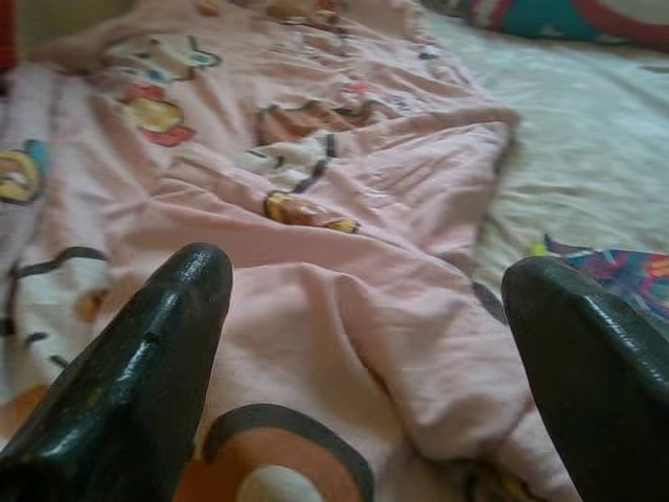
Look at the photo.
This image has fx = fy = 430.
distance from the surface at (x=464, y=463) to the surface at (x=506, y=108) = 46 cm
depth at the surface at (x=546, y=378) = 8 cm
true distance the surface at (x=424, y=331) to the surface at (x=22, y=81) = 52 cm
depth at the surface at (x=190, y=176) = 33 cm
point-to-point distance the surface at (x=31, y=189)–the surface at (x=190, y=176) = 11 cm
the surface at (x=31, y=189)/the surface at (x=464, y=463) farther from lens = the surface at (x=31, y=189)
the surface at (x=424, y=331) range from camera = 21 cm
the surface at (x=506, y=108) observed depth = 52 cm
